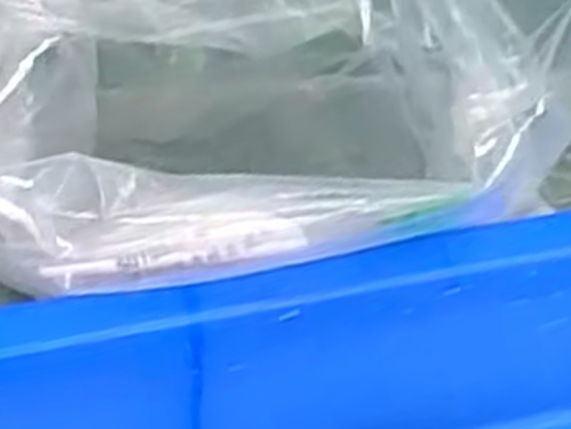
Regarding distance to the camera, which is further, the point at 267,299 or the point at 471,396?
the point at 471,396

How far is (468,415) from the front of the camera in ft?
1.031

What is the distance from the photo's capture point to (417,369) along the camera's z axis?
0.295 metres

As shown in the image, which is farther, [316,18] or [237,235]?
[316,18]

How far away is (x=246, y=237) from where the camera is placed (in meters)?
0.259

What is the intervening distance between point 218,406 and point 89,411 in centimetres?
3.2

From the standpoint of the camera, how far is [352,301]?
26.4 cm

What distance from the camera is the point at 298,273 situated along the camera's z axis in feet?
0.856

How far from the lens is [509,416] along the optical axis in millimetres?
318

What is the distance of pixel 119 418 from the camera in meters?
0.273

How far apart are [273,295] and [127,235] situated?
0.035m

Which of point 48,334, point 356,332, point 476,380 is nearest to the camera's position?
point 48,334

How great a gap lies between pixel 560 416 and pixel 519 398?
1.6 cm

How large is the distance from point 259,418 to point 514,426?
7.4cm

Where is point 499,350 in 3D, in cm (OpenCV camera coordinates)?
(5.4, 3.5, 29.7)

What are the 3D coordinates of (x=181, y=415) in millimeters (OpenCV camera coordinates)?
(-25, 49, 280)

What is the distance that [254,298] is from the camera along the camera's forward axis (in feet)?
0.843

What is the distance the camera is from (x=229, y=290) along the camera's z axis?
10.06 inches

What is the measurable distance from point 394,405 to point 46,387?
0.314 ft

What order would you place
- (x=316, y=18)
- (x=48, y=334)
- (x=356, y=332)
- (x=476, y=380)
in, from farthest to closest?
(x=316, y=18)
(x=476, y=380)
(x=356, y=332)
(x=48, y=334)

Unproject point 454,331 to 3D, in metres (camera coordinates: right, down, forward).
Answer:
(0.041, 0.028, 0.283)

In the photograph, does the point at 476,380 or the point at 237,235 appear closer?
the point at 237,235
